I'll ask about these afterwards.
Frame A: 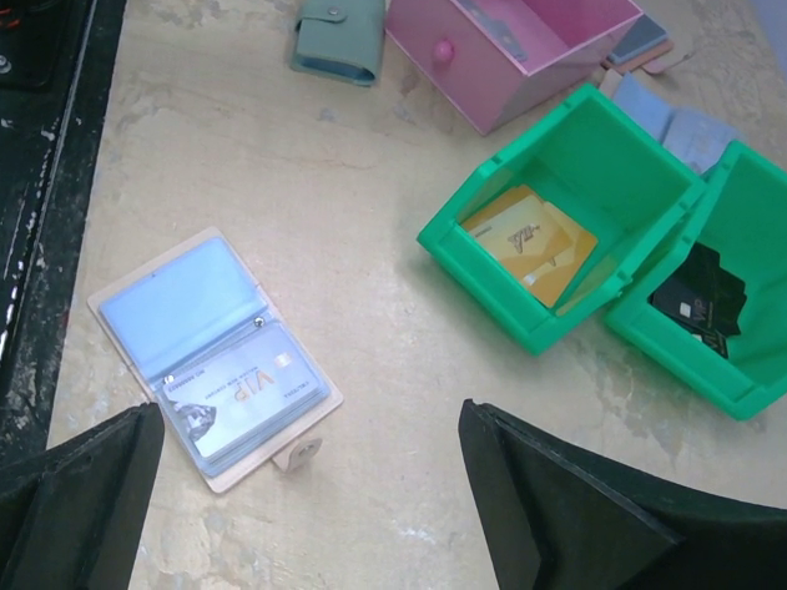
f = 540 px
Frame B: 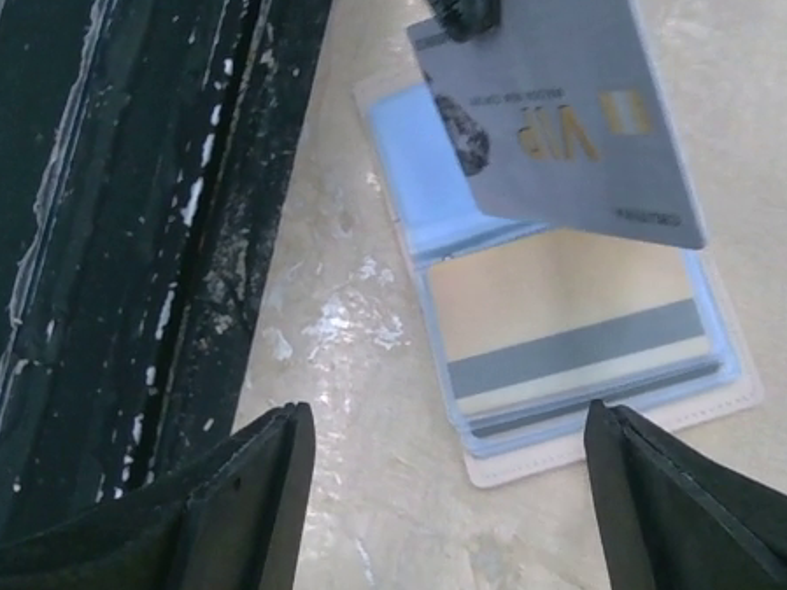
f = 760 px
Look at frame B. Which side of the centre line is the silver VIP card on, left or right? right
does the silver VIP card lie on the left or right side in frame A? left
